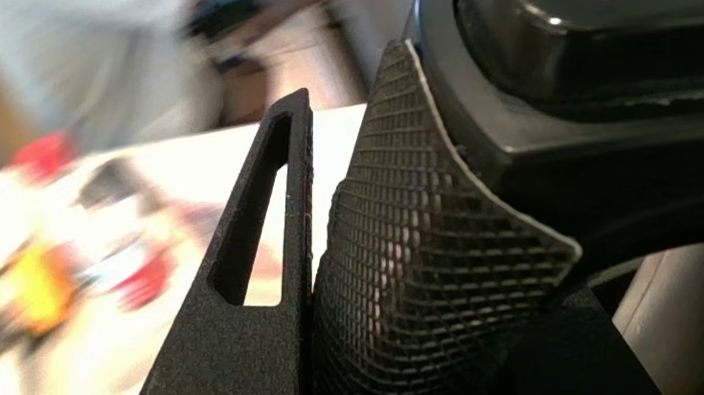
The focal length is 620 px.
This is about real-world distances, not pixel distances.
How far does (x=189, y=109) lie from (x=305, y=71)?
70.4 centimetres

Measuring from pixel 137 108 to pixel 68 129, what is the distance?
120mm

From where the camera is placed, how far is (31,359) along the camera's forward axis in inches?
23.14

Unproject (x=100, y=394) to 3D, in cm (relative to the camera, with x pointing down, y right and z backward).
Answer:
(16.7, -21.4, -53.2)

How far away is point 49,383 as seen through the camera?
22.00 inches

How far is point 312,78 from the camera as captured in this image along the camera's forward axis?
1.70 m

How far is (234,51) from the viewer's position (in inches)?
47.09

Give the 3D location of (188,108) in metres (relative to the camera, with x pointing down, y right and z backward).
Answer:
(-0.148, -0.273, -1.019)

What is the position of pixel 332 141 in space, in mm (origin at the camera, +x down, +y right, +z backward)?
(-60, -21, -657)

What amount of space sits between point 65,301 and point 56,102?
1.561 ft

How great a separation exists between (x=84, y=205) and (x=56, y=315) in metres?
0.19

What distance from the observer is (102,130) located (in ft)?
3.29

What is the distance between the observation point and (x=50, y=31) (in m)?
0.88

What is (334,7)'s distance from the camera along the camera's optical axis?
1.47 m

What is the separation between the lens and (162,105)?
3.287 feet

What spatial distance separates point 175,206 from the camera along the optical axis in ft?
1.71

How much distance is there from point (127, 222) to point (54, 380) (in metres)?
0.20
